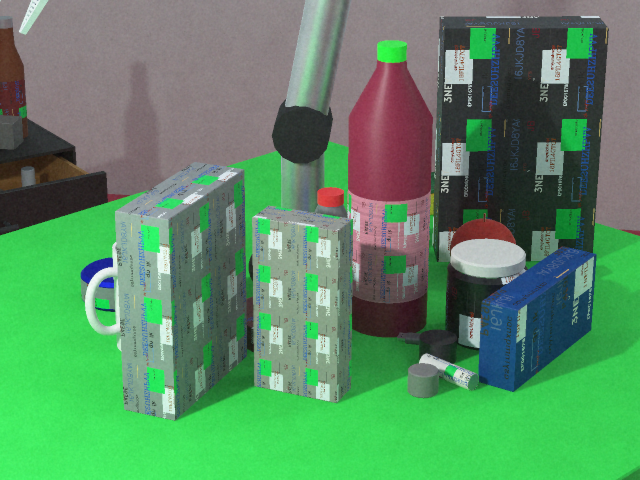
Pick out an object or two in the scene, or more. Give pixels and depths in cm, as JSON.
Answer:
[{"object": "jar", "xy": [477, 283], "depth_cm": 163.4}, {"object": "battery", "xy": [452, 372], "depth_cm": 158.4}]

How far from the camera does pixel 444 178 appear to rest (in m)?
1.855

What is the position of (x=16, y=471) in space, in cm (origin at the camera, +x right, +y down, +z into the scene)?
(-27.4, 20.9, 142.7)

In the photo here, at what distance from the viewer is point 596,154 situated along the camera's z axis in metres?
1.849

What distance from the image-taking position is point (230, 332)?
5.259 feet

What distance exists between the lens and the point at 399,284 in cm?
167.5

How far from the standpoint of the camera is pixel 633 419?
1524 millimetres

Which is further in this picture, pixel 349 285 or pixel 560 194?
pixel 560 194

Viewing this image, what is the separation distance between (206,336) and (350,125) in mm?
272

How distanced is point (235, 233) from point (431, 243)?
0.434 metres

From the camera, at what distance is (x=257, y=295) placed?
1.548 meters

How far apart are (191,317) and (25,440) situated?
0.193 metres

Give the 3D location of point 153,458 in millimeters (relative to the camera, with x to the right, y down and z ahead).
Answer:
(-153, 200, 1450)

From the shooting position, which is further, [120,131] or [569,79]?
[120,131]

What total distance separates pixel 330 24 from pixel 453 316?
0.375 m

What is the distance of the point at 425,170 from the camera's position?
164.7 centimetres

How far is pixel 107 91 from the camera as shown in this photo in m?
4.460

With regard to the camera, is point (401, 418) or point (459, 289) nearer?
point (401, 418)
